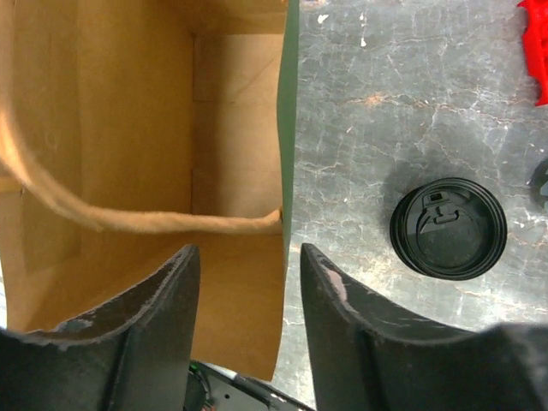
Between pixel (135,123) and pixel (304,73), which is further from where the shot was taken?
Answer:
Pixel (304,73).
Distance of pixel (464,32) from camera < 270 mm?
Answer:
No.
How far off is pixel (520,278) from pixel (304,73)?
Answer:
305 mm.
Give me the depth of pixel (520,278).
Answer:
390 mm.
